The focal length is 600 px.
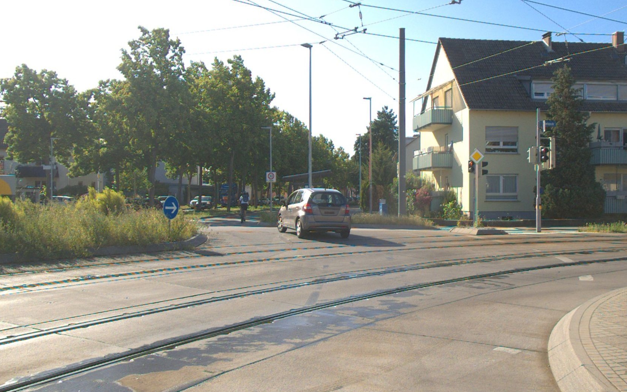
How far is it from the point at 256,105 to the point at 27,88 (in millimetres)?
18147

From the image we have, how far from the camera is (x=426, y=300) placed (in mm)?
8653

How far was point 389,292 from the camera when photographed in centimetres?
927

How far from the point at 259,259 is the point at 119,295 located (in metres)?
4.99

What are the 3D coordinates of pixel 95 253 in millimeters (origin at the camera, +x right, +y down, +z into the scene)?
(-4908, 1239, 13767)

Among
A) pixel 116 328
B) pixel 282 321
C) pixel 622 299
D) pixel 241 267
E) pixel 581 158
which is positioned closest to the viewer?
pixel 116 328

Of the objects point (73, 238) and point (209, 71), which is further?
point (209, 71)

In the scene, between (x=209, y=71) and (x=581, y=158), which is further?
(x=209, y=71)

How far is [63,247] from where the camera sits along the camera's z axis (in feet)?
44.3

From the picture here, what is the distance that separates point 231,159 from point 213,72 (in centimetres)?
740

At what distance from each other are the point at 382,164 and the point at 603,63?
3964cm

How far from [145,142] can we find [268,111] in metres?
21.4

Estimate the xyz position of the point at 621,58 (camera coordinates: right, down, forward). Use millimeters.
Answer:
(21351, -9074, 41292)

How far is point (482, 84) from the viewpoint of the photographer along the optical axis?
1483 inches

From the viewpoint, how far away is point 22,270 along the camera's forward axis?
11.5m

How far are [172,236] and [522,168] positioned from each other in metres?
26.5

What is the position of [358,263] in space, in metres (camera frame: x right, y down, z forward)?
(0.94, 1.37, 12.71)

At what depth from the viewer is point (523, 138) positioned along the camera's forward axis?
36498mm

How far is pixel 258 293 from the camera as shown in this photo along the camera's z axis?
929 centimetres

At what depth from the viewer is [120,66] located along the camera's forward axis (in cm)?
4544

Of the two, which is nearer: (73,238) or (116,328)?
(116,328)

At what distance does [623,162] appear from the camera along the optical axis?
35613mm

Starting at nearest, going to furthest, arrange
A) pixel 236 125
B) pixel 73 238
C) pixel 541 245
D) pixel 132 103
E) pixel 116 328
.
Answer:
pixel 116 328
pixel 73 238
pixel 541 245
pixel 132 103
pixel 236 125
